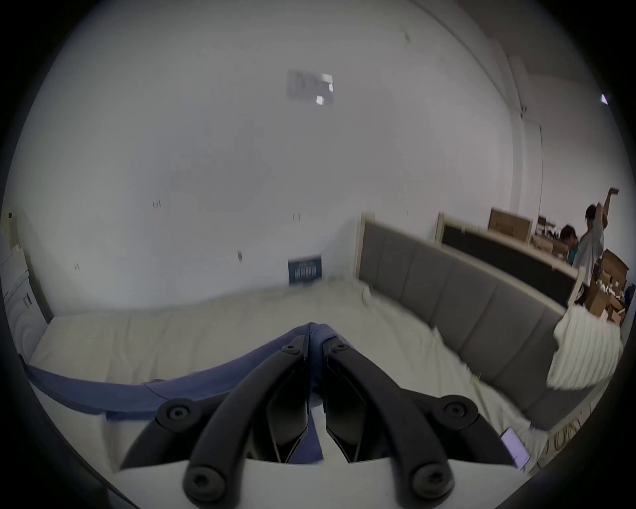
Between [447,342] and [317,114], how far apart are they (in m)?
1.033

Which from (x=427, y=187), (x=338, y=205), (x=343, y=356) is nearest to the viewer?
(x=343, y=356)

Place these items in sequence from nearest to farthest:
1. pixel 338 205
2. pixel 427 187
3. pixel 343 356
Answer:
pixel 343 356 < pixel 338 205 < pixel 427 187

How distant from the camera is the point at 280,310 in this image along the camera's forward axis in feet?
2.352

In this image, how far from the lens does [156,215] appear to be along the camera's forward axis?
57.4cm

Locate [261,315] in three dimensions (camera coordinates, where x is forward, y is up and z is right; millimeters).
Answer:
(680, -234, -217)

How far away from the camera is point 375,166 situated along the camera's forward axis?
2.960 ft

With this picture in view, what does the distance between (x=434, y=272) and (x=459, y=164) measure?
1.340 metres

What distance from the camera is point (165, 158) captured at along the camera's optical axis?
1.691ft

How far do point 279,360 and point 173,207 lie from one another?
2.655 feet

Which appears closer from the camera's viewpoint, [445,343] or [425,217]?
[445,343]

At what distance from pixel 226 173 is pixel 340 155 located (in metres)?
0.520

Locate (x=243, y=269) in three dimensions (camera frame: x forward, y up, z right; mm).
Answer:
(816, -65, -341)

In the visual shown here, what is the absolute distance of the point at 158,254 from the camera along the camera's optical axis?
2.050 feet

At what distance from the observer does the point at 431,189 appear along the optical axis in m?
1.130

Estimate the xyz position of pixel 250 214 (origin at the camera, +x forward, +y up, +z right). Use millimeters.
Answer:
(751, 169, -287)

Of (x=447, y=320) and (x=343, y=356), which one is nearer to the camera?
(x=343, y=356)

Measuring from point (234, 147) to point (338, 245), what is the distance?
679 millimetres

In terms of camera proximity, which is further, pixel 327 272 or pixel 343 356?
pixel 327 272

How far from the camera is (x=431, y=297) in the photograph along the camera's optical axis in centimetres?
54.2

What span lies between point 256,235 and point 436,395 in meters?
0.862

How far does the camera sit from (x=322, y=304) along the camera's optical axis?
755 millimetres

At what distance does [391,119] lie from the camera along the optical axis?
834 mm
